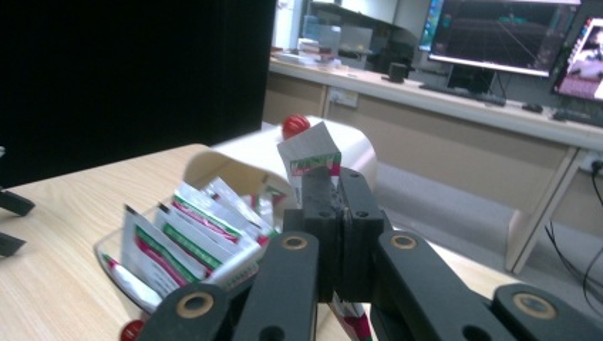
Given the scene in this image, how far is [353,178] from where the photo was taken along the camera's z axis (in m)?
0.110

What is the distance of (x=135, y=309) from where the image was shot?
0.607 feet

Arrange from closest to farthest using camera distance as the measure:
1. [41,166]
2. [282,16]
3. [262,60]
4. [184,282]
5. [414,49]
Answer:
[184,282] → [41,166] → [262,60] → [282,16] → [414,49]

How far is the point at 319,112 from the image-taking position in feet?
5.713

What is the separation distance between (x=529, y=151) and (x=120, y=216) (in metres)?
1.479

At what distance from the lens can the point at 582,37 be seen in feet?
4.397

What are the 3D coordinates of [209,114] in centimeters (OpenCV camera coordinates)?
(-39.8, -24.5, 135.0)

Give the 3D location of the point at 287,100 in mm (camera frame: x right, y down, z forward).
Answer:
(-76, -414, 1827)

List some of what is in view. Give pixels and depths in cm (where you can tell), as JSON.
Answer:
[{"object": "sachet", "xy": [310, 155], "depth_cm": 12.6}, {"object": "box", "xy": [215, 159]}]

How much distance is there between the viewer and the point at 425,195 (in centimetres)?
209.2

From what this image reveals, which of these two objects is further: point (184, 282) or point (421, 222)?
point (421, 222)

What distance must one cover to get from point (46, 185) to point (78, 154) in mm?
582

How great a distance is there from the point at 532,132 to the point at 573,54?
0.482 metres

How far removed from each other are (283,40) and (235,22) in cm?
297.6

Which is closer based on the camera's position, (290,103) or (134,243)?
(134,243)

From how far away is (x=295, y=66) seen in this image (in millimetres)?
1703

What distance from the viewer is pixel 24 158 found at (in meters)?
0.912

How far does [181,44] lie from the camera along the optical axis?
116.2cm
